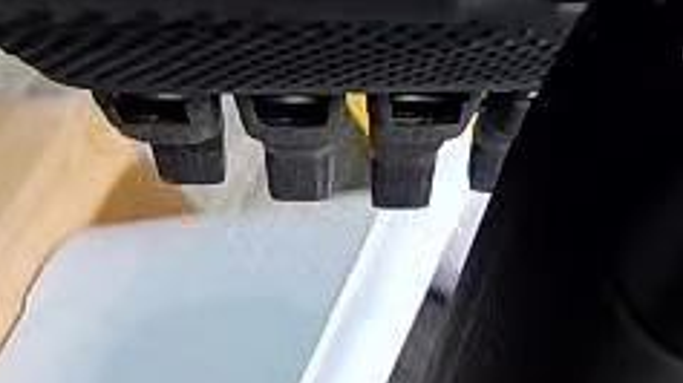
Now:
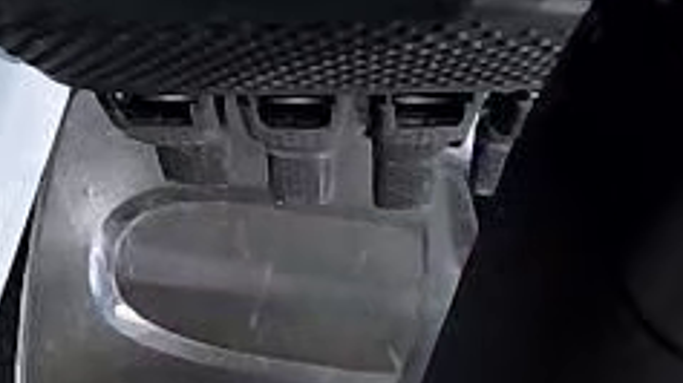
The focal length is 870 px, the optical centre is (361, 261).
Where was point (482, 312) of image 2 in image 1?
on the gripper
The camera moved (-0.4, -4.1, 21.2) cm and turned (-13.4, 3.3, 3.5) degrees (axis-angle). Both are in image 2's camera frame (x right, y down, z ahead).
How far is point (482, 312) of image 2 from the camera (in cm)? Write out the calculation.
Same point in image 1: it moves with the camera, so can't triangulate
Depth by eye ≈ 8.0 cm
